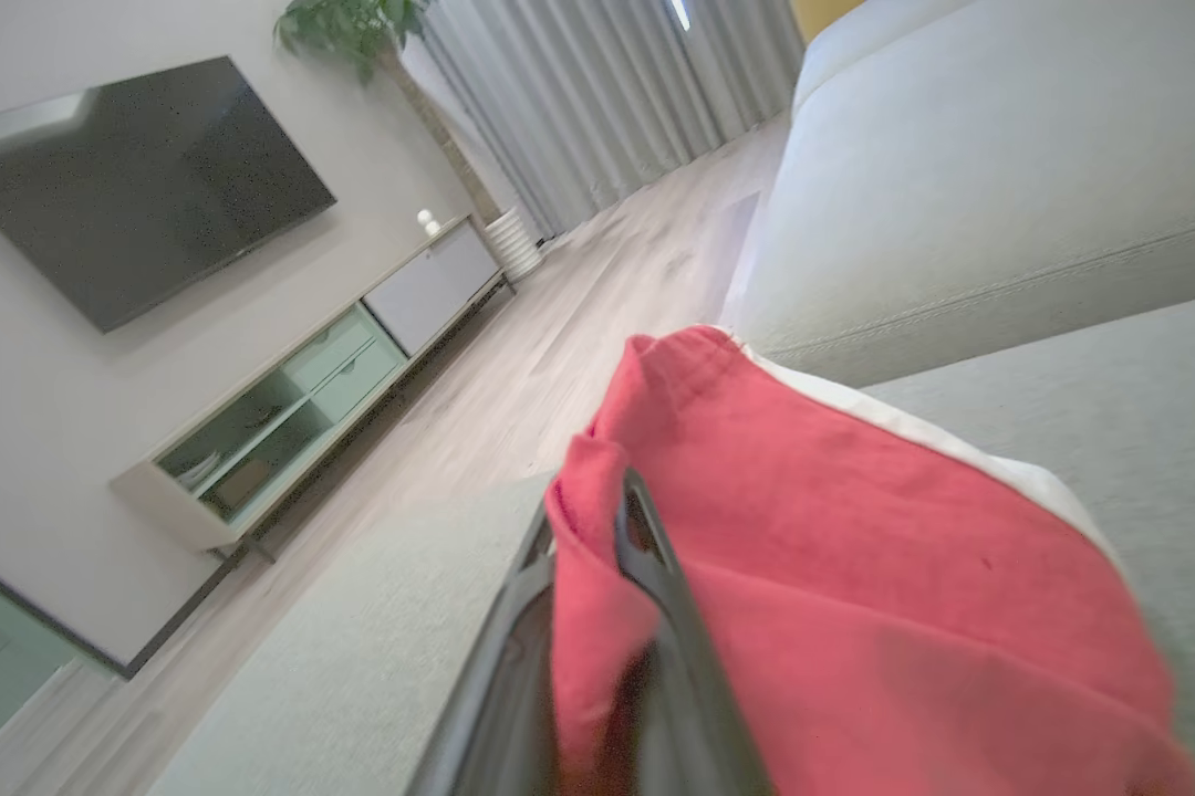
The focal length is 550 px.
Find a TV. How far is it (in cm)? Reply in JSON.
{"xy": [139, 178], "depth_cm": 191.3}
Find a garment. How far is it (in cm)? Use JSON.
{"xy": [980, 622], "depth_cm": 12.8}
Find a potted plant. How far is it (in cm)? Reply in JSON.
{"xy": [355, 31], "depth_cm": 267.1}
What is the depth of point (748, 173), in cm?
235.0
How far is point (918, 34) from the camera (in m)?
0.998
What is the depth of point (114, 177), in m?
1.851
